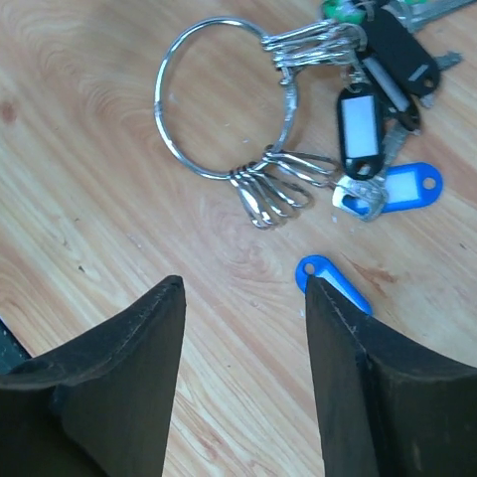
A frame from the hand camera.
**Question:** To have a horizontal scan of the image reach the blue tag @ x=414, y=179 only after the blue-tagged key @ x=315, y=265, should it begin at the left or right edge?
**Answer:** left

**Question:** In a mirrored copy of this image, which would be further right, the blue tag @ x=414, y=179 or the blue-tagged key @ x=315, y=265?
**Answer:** the blue-tagged key

